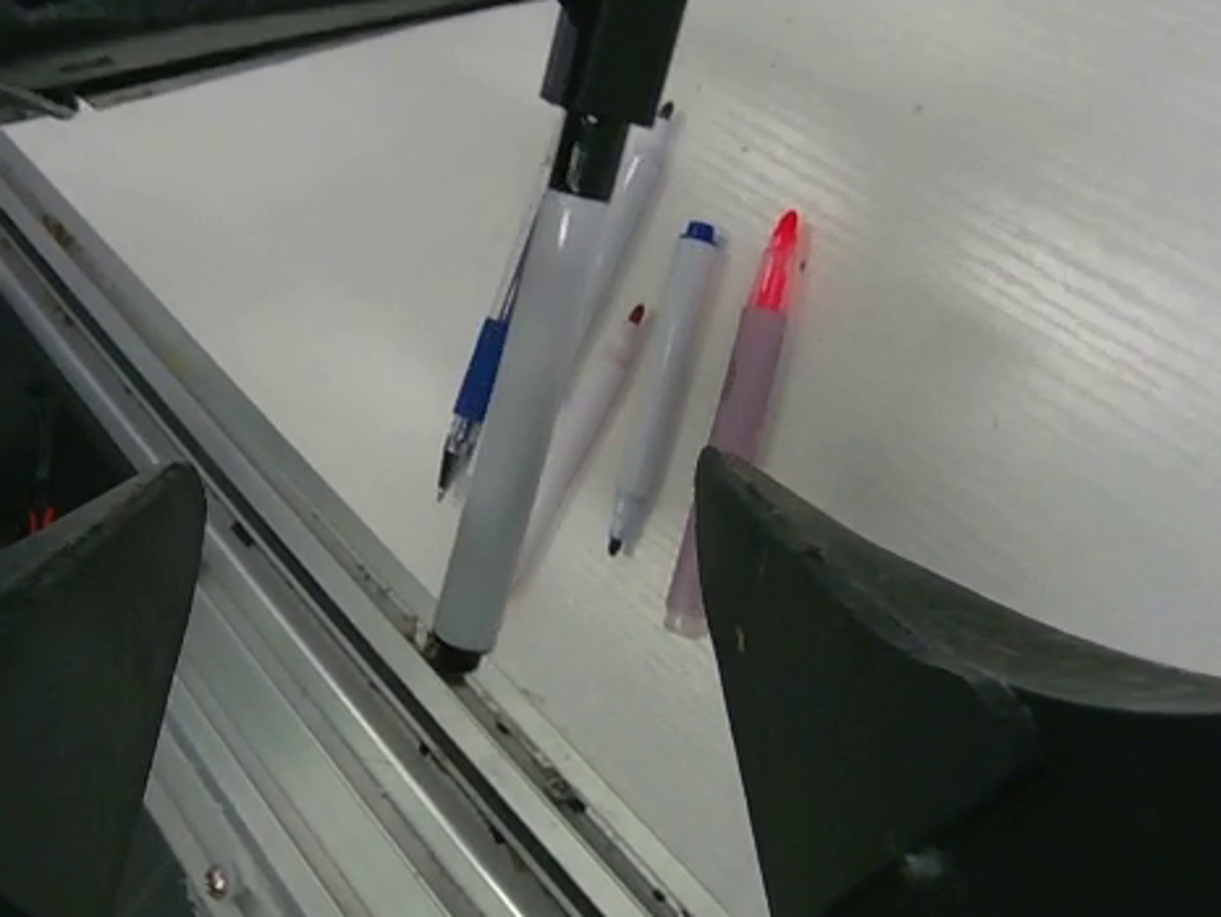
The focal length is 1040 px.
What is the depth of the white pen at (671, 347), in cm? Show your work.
Actual size ≈ 8.5 cm
Opposite edges: (624, 546), (702, 222)
Size in the image = sqrt((702 - 624)^2 + (546 - 222)^2) = 333 px
Depth = focal length * actual size / size in the image = 1040 * 8.5 / 333 = 26.5 cm
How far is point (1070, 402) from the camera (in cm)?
21.3
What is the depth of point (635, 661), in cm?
25.9
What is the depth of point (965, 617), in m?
0.086
